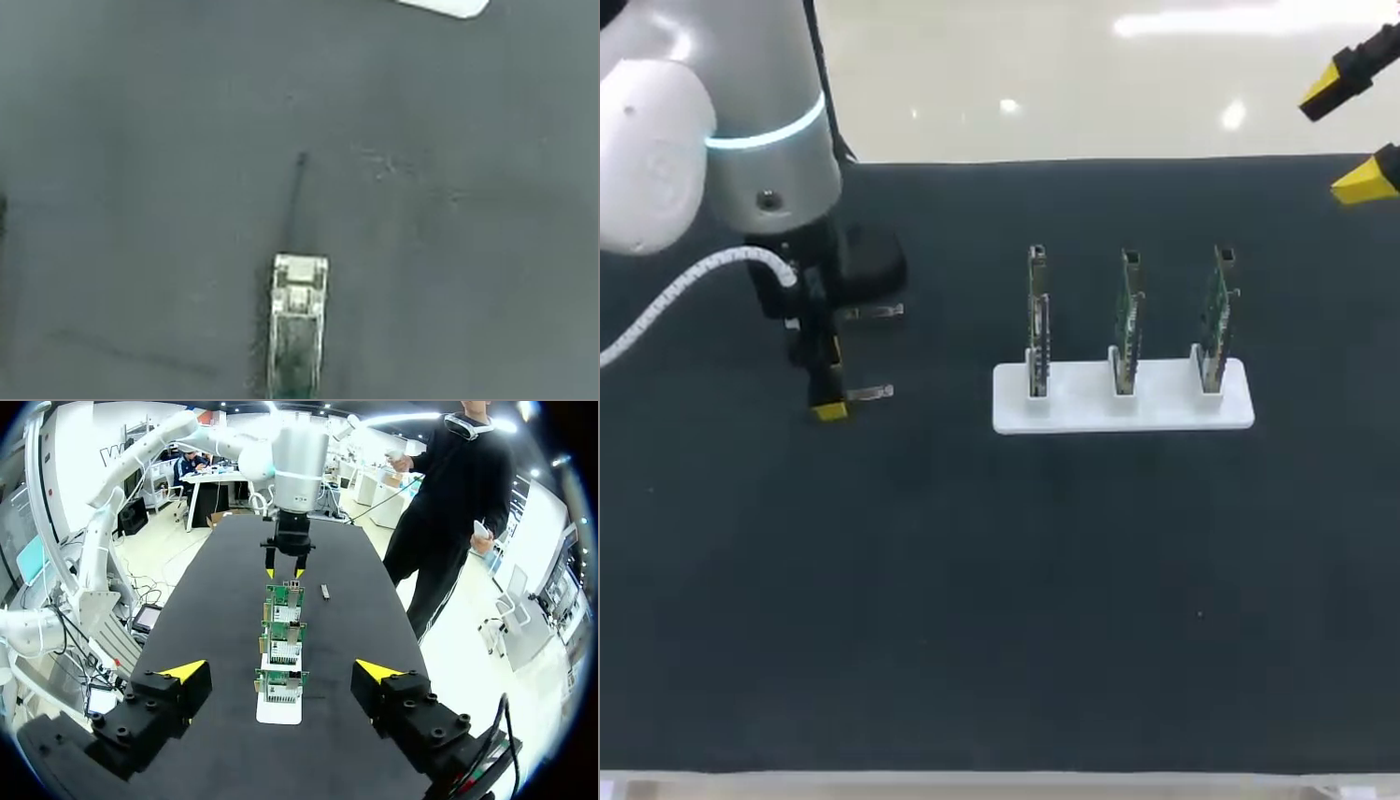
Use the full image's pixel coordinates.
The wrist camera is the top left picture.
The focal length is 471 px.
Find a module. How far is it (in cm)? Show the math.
Location: (291, 357)
Edges: (266, 353), (321, 357)
Span in the image = sqrt((321 - 266)**2 + (357 - 353)**2) = 55 px
Physical span ~ 1.6 cm
Distance from the camera = focal length * physical span / span in the image = 471 * 1.6 / 55 = 13.7 cm
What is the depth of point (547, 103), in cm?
14.7
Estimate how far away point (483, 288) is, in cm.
14.2
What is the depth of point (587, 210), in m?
0.15
